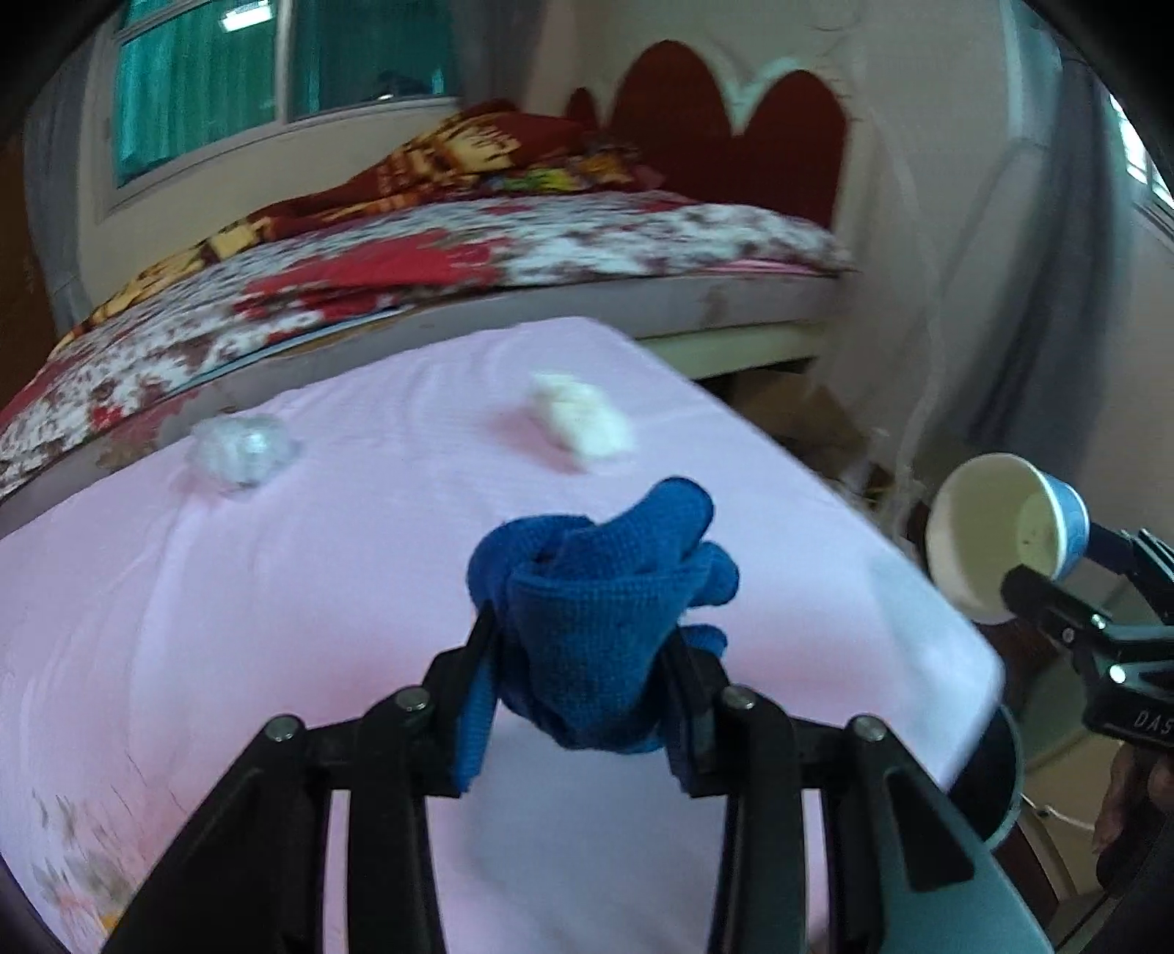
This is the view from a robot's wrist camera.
Question: Tell me whether the blue cloth at [610, 610] needs to go down or up in the image to reach the white crumpled tissue.
Answer: up

Question: From the camera's viewpoint, does the blue cloth at [610, 610] sit closer or farther than the white crumpled tissue?
Answer: closer

